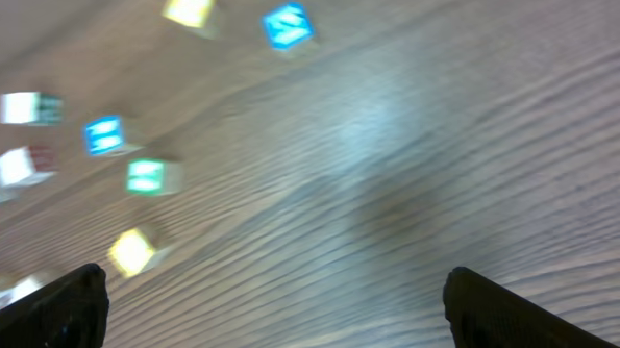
How far is the numbered cube seen at (28, 108) from the end of the gripper fingers?
1) 9.8 cm 2) 18.6 cm 3) 35.5 cm
3)
